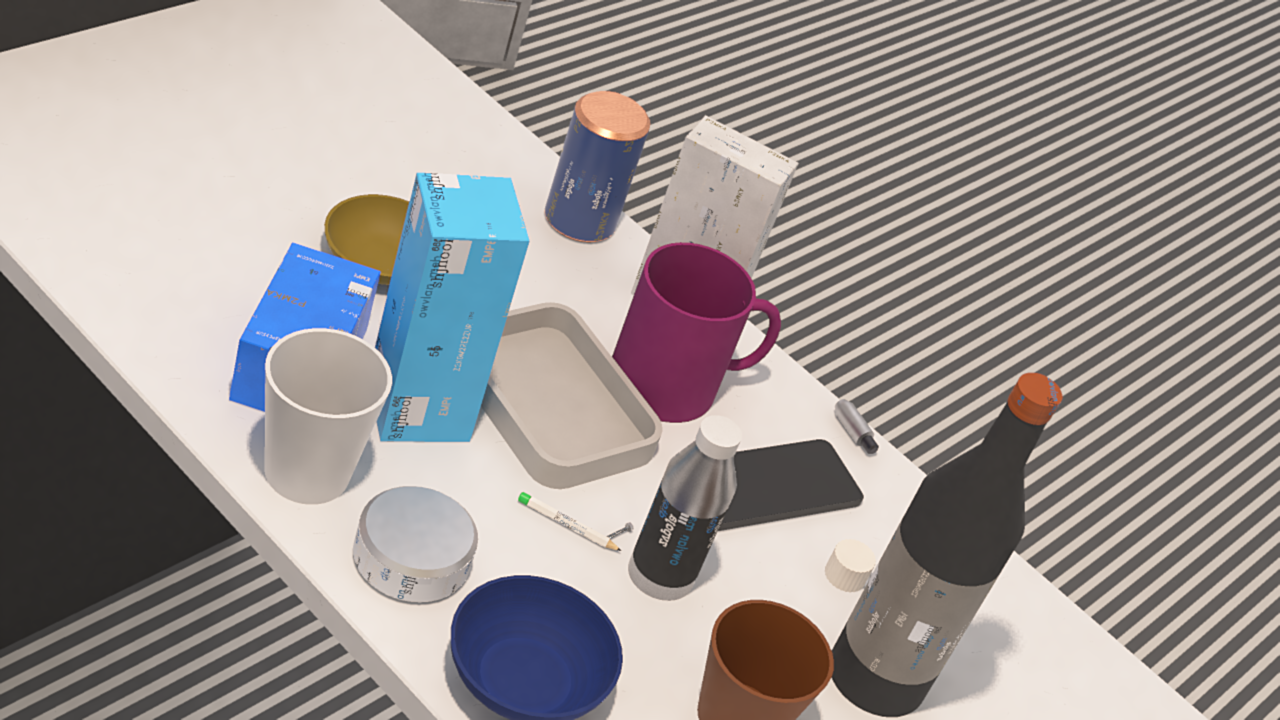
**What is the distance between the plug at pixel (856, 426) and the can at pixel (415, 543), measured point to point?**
0.42 m

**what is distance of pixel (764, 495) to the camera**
1.50 m

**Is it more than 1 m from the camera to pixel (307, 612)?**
Yep

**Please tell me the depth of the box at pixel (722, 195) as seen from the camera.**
1.55 m

